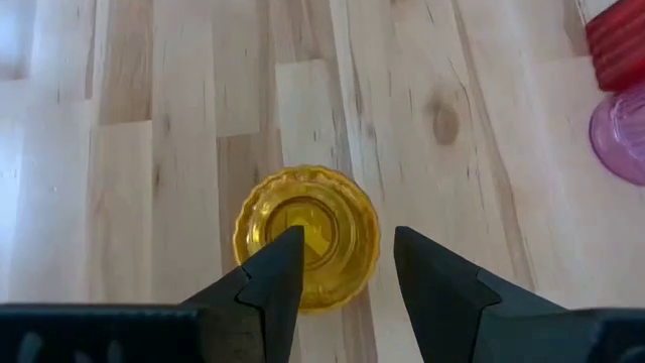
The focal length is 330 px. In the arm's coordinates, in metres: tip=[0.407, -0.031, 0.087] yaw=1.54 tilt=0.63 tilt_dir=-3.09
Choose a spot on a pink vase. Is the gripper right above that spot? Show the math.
Pink vase: pixel (617, 127)
Spot straight below the gripper: (354, 244)
Error right in the picture ~ 0.160 m
Error up in the picture ~ 0.074 m
Picture right, in the arm's axes = (cos(yaw), sin(yaw)) = (cos(1.54), sin(1.54)) = (0.031, 1.000)
Picture up, in the arm's axes = (-sin(yaw), cos(yaw)) = (-1.000, 0.031)
Move = error right * picture right + error up * picture up = 0.160 * (0.031, 1.000) + 0.074 * (-1.000, 0.031) = (-0.069, 0.162) m
Target = tip + move = (0.407, -0.031) + (-0.069, 0.162) = (0.338, 0.131) m
Length of the move = sqrt((-0.069)**2 + 0.162**2) = 0.176 m
Lined up (within 0.02 m)? 0.176 >= 0.02, so no
